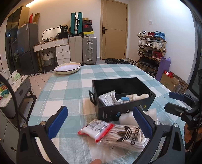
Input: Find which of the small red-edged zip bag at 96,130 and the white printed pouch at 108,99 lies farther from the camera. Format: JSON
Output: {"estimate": "white printed pouch"}
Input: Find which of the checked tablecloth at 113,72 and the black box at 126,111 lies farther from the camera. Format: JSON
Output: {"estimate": "checked tablecloth"}
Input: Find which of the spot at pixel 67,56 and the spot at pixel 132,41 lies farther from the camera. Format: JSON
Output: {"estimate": "spot at pixel 132,41"}
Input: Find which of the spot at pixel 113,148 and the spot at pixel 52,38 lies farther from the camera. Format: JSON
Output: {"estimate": "spot at pixel 52,38"}
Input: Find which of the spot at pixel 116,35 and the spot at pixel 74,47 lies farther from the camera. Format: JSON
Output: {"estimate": "spot at pixel 116,35"}
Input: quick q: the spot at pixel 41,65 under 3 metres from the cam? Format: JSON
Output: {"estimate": true}
